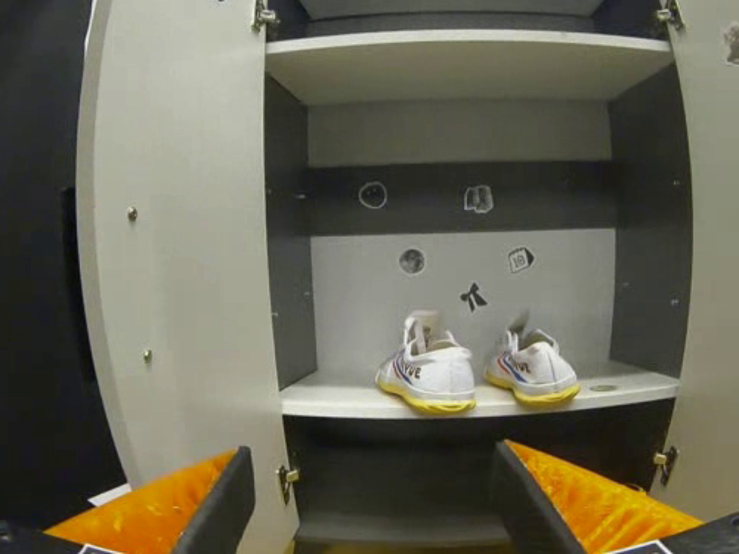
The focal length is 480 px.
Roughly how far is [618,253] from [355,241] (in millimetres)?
415

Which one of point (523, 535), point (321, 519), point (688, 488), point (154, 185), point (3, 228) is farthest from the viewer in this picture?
point (3, 228)

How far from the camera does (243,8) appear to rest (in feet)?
1.24

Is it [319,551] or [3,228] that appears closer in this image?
[319,551]

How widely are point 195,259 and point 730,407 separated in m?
0.49

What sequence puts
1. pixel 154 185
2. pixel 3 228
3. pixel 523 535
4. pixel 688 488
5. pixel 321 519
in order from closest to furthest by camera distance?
pixel 523 535 → pixel 154 185 → pixel 688 488 → pixel 321 519 → pixel 3 228

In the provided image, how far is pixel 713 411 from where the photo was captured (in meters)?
0.36

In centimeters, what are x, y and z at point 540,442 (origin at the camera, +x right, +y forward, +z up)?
(26.5, 66.7, -29.9)

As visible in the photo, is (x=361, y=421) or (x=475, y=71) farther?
(x=361, y=421)

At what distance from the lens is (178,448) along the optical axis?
28.7cm

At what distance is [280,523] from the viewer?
17.57 inches

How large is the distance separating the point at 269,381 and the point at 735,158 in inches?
20.51

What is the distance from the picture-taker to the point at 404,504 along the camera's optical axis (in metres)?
0.54

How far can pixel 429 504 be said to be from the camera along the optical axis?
0.54 metres

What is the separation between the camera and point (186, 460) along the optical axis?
0.30 meters

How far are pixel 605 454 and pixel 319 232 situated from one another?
582 mm

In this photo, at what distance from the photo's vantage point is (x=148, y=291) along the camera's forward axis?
0.889ft

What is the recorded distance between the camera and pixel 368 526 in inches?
19.59

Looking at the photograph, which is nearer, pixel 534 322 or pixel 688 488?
pixel 688 488

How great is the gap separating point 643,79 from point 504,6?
0.25 m

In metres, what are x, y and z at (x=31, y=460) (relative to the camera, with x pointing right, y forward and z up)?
(-0.689, 0.714, -0.436)

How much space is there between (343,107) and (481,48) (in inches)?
11.31

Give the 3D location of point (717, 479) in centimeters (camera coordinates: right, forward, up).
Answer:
(32.8, 32.0, -22.7)
